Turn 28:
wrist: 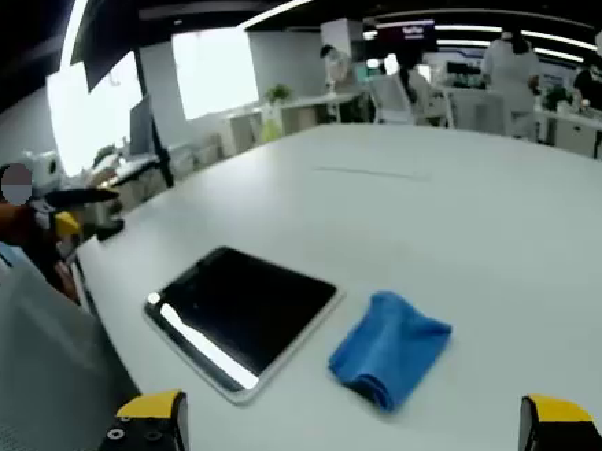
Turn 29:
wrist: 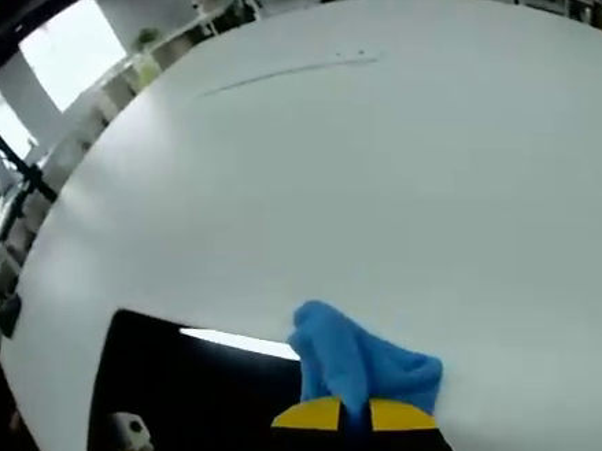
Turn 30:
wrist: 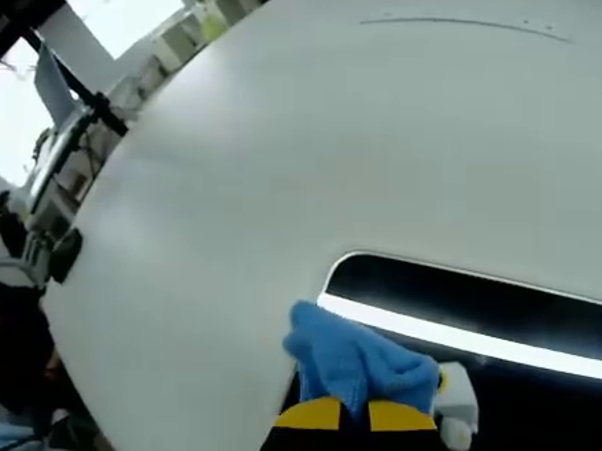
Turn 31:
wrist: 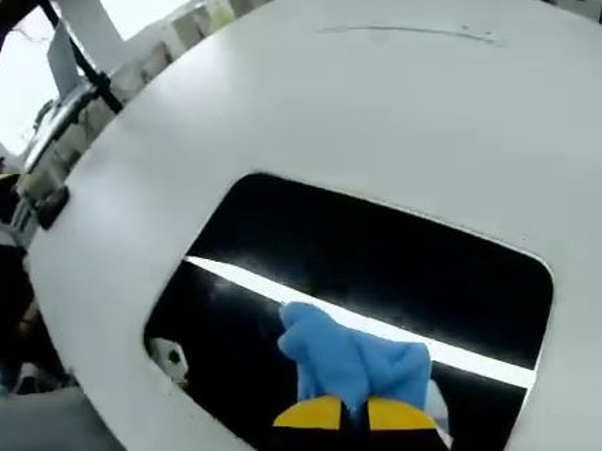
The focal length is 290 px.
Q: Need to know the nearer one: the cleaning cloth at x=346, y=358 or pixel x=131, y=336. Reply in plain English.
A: Of the cleaning cloth at x=346, y=358 and pixel x=131, y=336, the camera is closer to the cleaning cloth at x=346, y=358.
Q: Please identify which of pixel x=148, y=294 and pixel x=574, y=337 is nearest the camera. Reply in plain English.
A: In the depth comparison of pixel x=148, y=294 and pixel x=574, y=337, the closer one is pixel x=574, y=337.
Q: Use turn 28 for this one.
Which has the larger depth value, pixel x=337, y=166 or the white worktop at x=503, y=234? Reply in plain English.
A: From the camera's viewpoint, the farther of pixel x=337, y=166 and the white worktop at x=503, y=234 is pixel x=337, y=166.
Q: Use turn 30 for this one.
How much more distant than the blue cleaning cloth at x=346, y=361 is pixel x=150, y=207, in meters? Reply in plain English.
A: Taking the blue cleaning cloth at x=346, y=361 as the reference, pixel x=150, y=207 is farther away by 0.20 m.
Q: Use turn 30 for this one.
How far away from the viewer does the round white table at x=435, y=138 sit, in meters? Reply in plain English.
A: The z-distance from the camera to the round white table at x=435, y=138 is 0.19 m.
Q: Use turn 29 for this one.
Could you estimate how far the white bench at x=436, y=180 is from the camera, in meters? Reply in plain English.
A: The range from the camera to the white bench at x=436, y=180 is 0.18 m.
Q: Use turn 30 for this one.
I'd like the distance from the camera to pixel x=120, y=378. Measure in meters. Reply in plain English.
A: The z-distance from the camera to pixel x=120, y=378 is 0.20 m.
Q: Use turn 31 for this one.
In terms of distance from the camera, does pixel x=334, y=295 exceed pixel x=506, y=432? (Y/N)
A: Y
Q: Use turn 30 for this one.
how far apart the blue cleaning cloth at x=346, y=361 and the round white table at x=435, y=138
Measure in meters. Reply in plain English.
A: The distance separating the blue cleaning cloth at x=346, y=361 and the round white table at x=435, y=138 is roughly 0.17 m.
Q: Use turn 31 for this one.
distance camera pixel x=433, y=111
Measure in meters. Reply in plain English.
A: Pixel x=433, y=111 lies at roughly 0.22 m from the camera.
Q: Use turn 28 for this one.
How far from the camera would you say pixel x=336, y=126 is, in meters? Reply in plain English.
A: The distance from the camera to pixel x=336, y=126 is 1.33 m.
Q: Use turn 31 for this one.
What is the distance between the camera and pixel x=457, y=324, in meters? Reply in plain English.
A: The picture puts pixel x=457, y=324 at a depth of 0.12 m.
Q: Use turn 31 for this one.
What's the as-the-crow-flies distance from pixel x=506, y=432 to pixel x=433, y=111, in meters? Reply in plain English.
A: Pixel x=506, y=432 and pixel x=433, y=111 are 0.24 m apart.
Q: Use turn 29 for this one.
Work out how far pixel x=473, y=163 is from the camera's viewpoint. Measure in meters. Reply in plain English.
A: Pixel x=473, y=163 is at a depth of 0.18 m.
